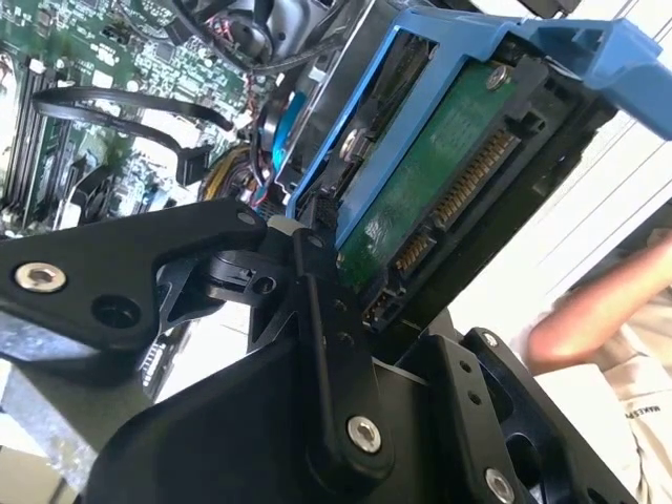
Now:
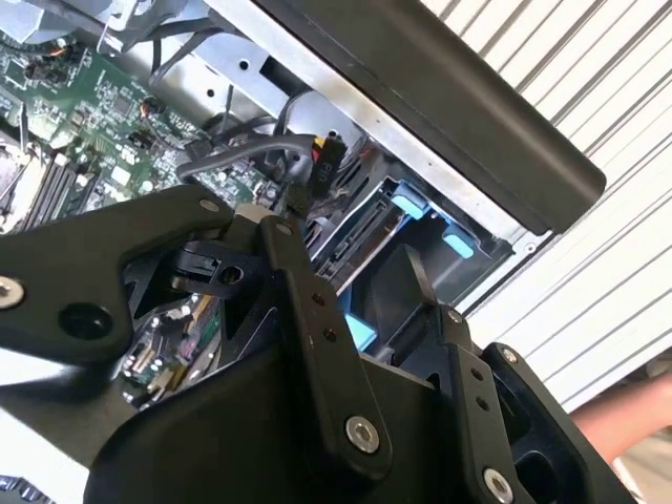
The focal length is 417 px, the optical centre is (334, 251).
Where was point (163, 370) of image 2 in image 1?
hidden
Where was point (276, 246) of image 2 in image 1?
on the gripper
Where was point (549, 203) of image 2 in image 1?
out of view
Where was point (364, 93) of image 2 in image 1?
out of view
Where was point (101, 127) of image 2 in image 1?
[71, 26]
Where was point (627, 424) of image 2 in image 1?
[630, 289]
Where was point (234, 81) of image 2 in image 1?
out of view
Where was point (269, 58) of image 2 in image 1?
out of view
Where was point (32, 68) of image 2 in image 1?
out of view
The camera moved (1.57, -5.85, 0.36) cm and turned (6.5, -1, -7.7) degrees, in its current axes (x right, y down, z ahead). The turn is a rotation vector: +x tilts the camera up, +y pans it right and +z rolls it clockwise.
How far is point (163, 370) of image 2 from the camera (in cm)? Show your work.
In image 1: hidden, so can't triangulate
Estimated depth ≈ 42.2 cm
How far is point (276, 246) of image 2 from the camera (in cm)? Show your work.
In image 1: it moves with the camera, so can't triangulate
Estimated depth ≈ 10.8 cm
